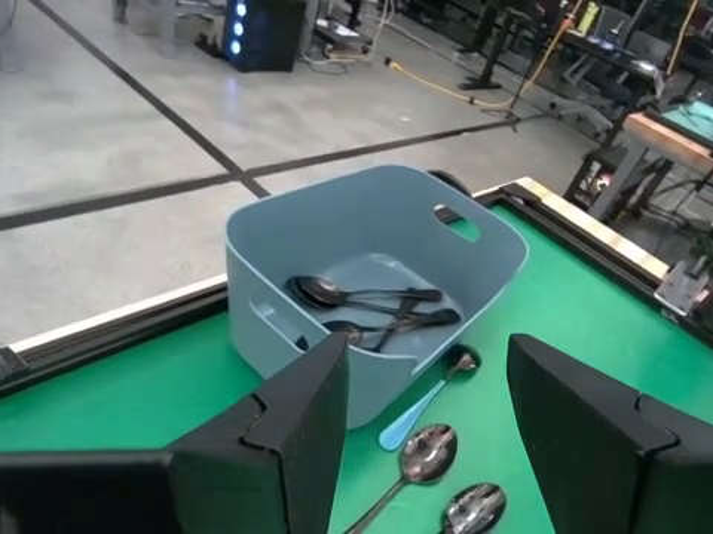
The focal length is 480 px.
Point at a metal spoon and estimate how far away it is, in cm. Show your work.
Pixel: (474, 511)
Opposite edges: (446, 508), (504, 508)
Apparent size = 504 − 446 = 58 px
Real size ≈ 4.4 cm
Depth = focal length × real size / apparent size = 480 × 4.4 / 58 = 36.4 cm
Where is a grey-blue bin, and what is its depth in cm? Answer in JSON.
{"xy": [352, 230], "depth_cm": 53.0}
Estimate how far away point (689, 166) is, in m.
1.716
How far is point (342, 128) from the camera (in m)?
2.914
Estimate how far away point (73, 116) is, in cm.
212.7
